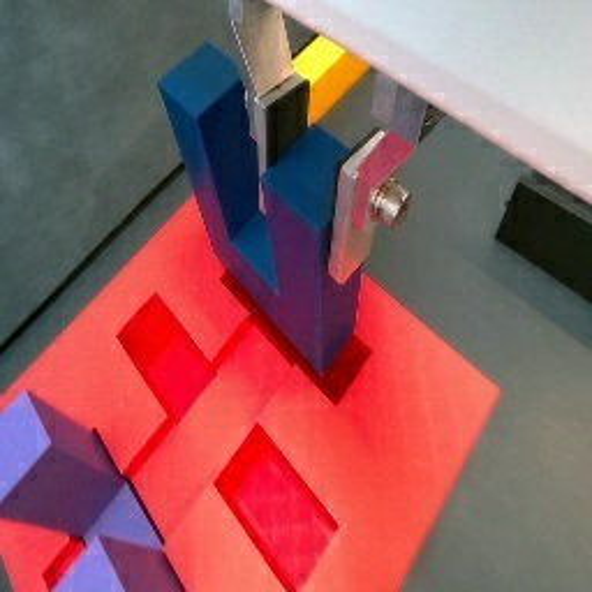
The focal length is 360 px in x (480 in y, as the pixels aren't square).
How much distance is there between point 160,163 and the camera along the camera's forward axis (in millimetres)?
363

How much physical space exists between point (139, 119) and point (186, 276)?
0.567 ft

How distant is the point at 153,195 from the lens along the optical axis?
1.211ft

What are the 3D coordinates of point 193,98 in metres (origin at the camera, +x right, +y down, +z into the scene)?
(-0.043, -0.067, 0.160)

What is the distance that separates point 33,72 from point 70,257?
123 millimetres

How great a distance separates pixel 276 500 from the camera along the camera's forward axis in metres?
0.227

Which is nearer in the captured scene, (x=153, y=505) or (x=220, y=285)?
(x=153, y=505)

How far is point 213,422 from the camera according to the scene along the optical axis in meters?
0.218

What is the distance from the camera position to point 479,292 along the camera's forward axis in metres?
0.278

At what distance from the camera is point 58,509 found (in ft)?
0.582

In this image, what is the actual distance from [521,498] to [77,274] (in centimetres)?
37.9

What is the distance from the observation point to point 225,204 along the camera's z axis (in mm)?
193

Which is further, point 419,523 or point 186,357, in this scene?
point 186,357

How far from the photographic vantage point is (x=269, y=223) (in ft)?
0.499

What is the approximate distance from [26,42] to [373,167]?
34.9 centimetres

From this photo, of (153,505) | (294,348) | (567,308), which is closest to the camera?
(153,505)

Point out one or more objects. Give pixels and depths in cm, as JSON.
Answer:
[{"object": "board", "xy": [405, 440], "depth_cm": 19.1}]

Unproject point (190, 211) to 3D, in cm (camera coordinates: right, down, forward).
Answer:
(-7.5, -5.0, 27.7)
